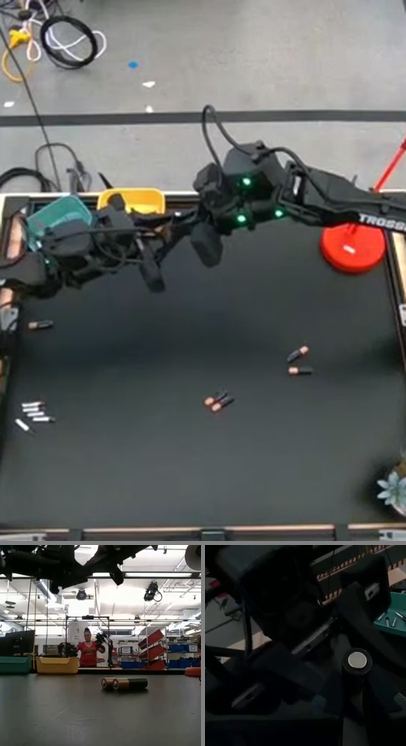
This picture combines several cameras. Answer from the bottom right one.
(1) What distance separates the dark battery seen at <357, 673> from the camera?
(1) 17 cm
(2) 8 cm
Solution: 2
(2) Is the dark battery seen at <357, 673>'s width under 3 cm?
(1) Yes
(2) No
Solution: 1
